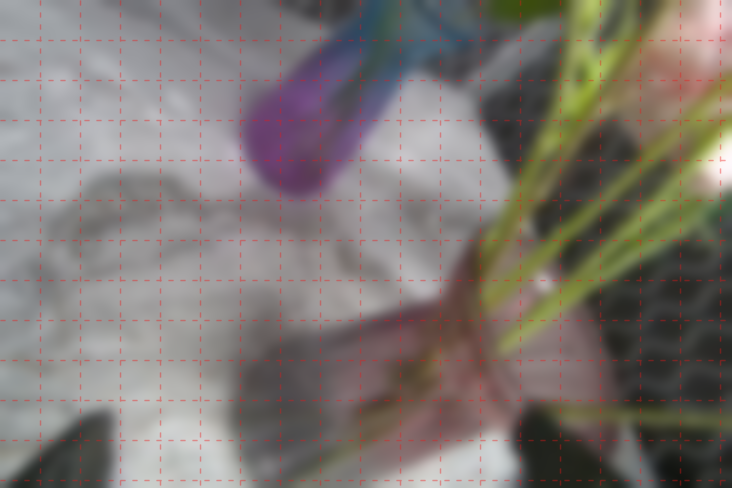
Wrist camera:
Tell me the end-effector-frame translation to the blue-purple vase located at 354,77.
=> 2.8 cm to the right, 0.8 cm up, 30.0 cm forward.
